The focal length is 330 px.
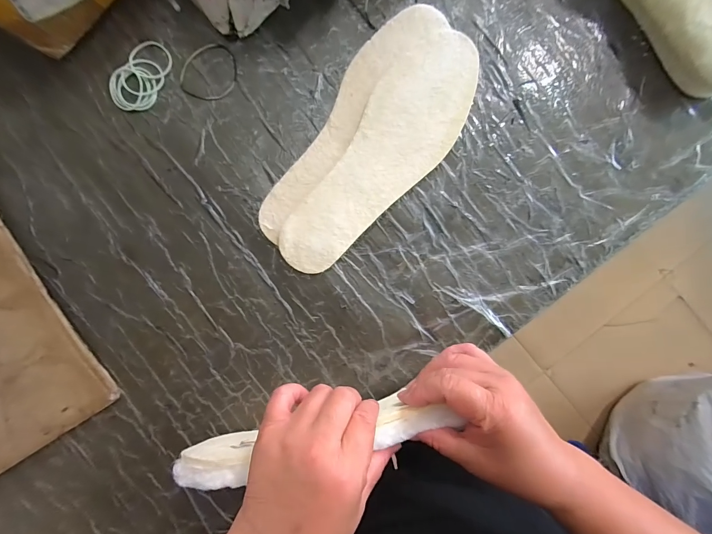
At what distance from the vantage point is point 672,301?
1103mm

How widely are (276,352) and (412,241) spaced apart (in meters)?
0.19

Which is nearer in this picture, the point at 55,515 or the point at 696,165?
the point at 696,165

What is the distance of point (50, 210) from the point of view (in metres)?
0.36

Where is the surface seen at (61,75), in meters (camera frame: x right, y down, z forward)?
(-0.319, -0.208, 0.355)

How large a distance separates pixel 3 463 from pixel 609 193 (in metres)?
0.70

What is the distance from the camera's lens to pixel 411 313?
344 millimetres

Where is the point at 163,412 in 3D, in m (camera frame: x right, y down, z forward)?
(-0.211, 0.159, 0.359)

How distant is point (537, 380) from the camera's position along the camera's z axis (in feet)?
3.69

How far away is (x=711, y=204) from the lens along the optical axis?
1096 mm

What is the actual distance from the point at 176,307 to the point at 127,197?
0.13 meters

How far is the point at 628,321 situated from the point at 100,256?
56.89 inches

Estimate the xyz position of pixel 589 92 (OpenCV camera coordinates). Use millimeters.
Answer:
(233, -174, 327)

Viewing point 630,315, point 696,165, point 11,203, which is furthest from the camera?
point 630,315

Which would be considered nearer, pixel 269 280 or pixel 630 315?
pixel 269 280

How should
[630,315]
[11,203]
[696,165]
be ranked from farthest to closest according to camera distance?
[630,315]
[11,203]
[696,165]

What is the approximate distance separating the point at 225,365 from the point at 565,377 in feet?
4.32

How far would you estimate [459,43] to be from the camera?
1.054 ft

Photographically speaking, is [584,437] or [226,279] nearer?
[226,279]

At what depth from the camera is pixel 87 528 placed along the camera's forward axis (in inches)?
14.26

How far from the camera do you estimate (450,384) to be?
23.4 cm

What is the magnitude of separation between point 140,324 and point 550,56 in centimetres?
51.2

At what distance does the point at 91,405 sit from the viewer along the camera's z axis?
0.35m
